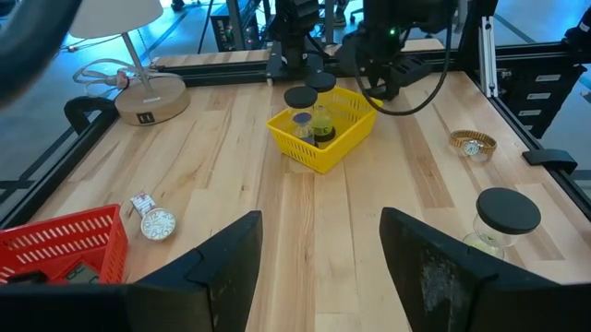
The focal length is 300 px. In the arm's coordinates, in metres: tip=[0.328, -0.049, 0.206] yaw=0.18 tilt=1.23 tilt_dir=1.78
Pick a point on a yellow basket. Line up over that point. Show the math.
Yellow basket: at (352, 130)
Where the gripper would land: below the picture
Gap right in the picture ~ 0.054 m
Gap up in the picture ~ 0.289 m
Picture right, in the arm's axes = (cos(yaw), sin(yaw)) = (cos(0.18), sin(0.18)) = (0.984, 0.179)
Picture up, in the arm's axes = (-sin(yaw), cos(yaw)) = (-0.179, 0.984)
Move = gap right * picture right + gap up * picture up = 0.054 * (0.984, 0.179) + 0.289 * (-0.179, 0.984) = (0.001, 0.294) m
New position = tip + move = (0.328, -0.049) + (0.001, 0.294) = (0.329, 0.245) m
Length of the move = sqrt(0.001**2 + 0.294**2) = 0.294 m
Lined up before the move (within 0.02 m)? 0.294 >= 0.02, so no
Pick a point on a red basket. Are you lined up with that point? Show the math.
Red basket: at (46, 245)
Where the gripper would land: below the picture
Gap right in the picture ~ -0.323 m
Gap up in the picture ~ 0.137 m
Picture right, in the arm's axes = (cos(yaw), sin(yaw)) = (cos(0.18), sin(0.18)) = (0.984, 0.179)
Picture up, in the arm's axes = (-sin(yaw), cos(yaw)) = (-0.179, 0.984)
Move = gap right * picture right + gap up * picture up = -0.323 * (0.984, 0.179) + 0.137 * (-0.179, 0.984) = (-0.342, 0.077) m
New position = tip + move = (0.328, -0.049) + (-0.342, 0.077) = (-0.014, 0.028) m
Length of the move = sqrt((-0.342)**2 + 0.077**2) = 0.351 m
Lined up (within 0.02 m)? 0.351 >= 0.02, so no
